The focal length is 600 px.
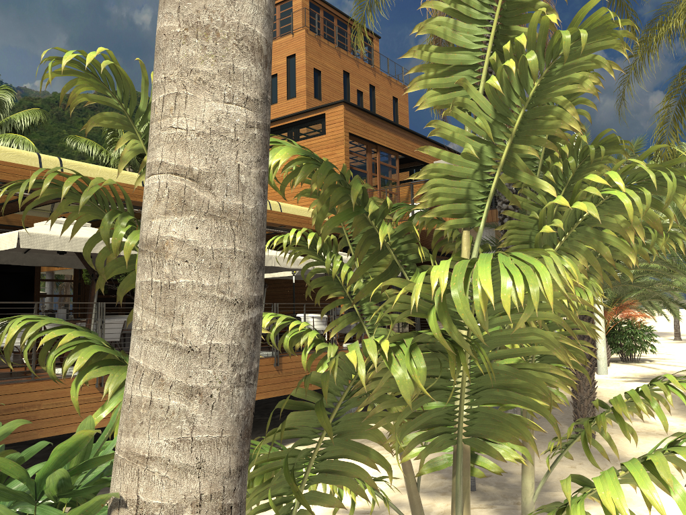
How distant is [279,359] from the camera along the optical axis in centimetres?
1110

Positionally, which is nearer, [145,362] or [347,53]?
[145,362]

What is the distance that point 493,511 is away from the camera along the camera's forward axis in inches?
299

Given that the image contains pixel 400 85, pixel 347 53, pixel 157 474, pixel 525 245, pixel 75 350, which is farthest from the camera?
pixel 400 85

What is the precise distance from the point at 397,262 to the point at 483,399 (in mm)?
893

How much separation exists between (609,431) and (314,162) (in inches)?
460

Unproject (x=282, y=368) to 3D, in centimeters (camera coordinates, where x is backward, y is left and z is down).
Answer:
(-1115, 113, 207)

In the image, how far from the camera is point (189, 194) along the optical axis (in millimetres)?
1760

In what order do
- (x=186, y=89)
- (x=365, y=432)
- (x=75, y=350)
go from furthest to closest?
(x=365, y=432), (x=75, y=350), (x=186, y=89)

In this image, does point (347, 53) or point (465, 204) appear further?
point (347, 53)

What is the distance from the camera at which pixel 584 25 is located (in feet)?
10.3

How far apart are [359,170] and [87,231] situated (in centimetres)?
1086

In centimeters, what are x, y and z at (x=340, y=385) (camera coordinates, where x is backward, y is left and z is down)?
(-296, 1, 63)

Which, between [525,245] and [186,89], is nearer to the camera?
[186,89]

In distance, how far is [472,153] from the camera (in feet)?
10.0

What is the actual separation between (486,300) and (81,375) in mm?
2222

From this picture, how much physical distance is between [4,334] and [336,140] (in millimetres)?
15213

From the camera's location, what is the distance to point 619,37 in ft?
10.1

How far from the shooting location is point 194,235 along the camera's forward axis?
1745 mm

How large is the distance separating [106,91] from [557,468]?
9151 mm

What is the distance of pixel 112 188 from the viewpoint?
9.83 ft

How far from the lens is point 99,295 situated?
18.8 meters

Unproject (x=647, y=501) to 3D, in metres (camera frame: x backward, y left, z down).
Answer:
(-2.37, -1.20, 0.96)
